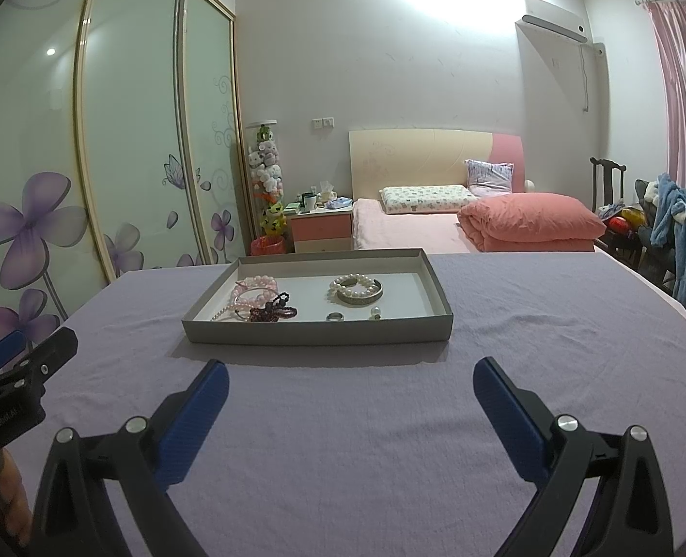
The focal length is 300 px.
From the viewpoint of this photo, point (254, 114) is 210 centimeters away.
From the viewpoint of this photo, point (384, 96) is 202 centimeters away.
Taking depth into account, point (254, 114) and point (384, 96) are 106 centimeters apart.
The distance between the lens and point (527, 260) is 49 centimeters.
From the lens, point (444, 338) is about 32 centimeters away.
